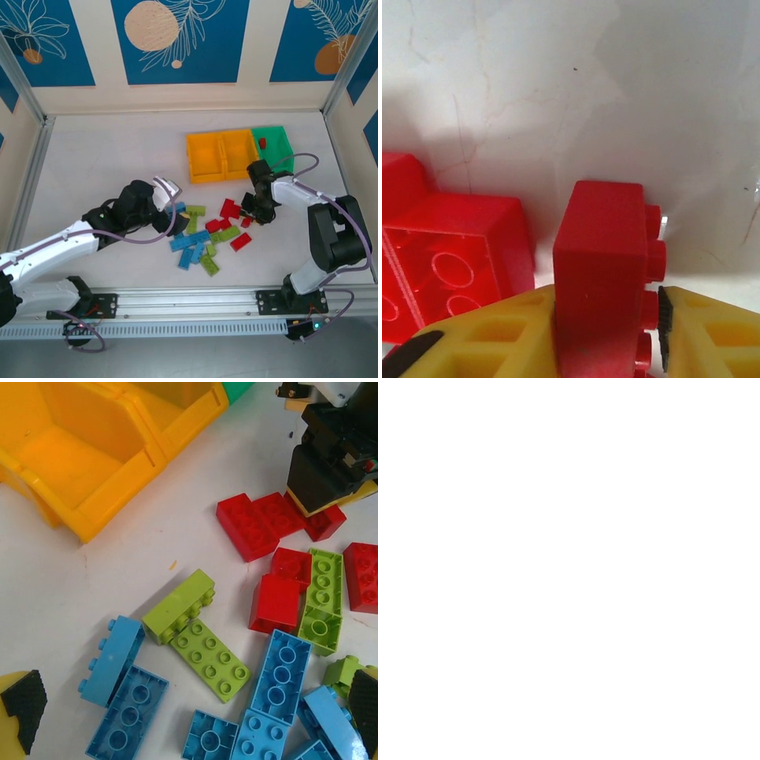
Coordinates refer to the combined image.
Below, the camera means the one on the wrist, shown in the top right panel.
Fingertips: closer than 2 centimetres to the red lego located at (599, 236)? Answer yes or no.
No
